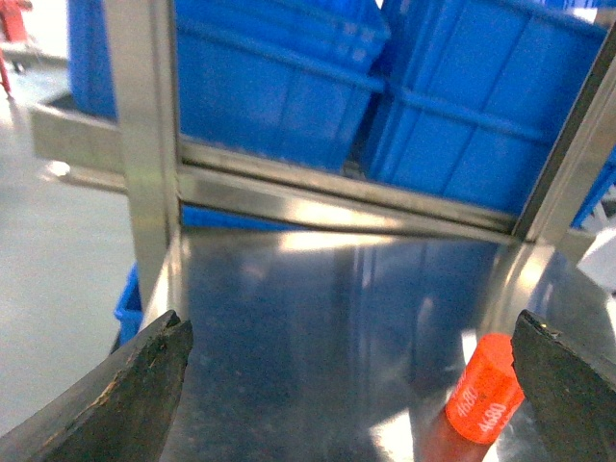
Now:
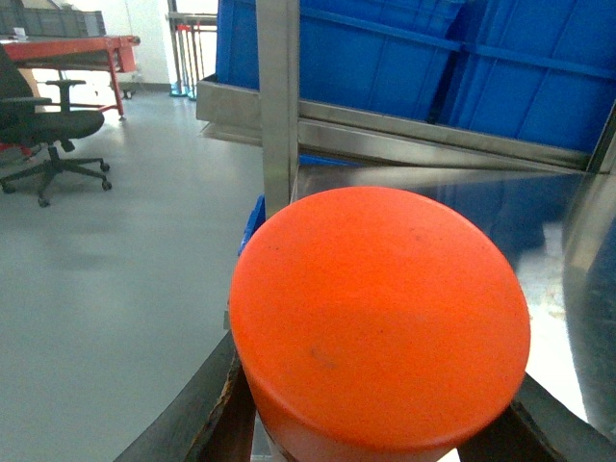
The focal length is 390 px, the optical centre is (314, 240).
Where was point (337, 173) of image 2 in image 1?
[227, 242]
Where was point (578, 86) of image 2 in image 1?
[509, 145]
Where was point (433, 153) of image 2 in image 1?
[349, 214]
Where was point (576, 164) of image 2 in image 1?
[502, 227]
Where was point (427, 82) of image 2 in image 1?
[346, 124]
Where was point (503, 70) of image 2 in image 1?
[431, 122]
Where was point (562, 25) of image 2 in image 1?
[495, 79]
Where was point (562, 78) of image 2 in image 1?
[493, 136]
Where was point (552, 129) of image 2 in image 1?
[480, 188]
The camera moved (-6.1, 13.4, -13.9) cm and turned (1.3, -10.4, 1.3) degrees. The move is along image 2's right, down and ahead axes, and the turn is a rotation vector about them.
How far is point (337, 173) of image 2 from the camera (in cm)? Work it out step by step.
Match in image 1: (227, 242)
Lens distortion: small
With the camera's turn undone = (227, 242) rotated by (-1.3, 10.4, -1.3) degrees = (299, 252)
Shift in y = 252 - 173 = 79 px
Pixels from centre = 252 - 240 = 12 px
Depth = (focal length * move down - pixels from centre * move ahead) / shift = (390 * 13.4 - 12 * (-13.9)) / 79 = (5226 - (-166.8)) / 79 = 5392.8 / 79 = 68.3 cm
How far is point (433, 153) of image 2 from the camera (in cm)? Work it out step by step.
Match in image 1: (349, 214)
Lens distortion: small
With the camera's turn undone = (349, 214) rotated by (-1.3, 10.4, -1.3) degrees = (422, 221)
Shift in y = 221 - 153 = 68 px
Pixels from centre = 221 - 240 = -19 px
Depth = (focal length * move down - pixels from centre * move ahead) / shift = (390 * 13.4 - (-19) * (-13.9)) / 68 = (5226 - 264.1) / 68 = 4961.9 / 68 = 73.0 cm
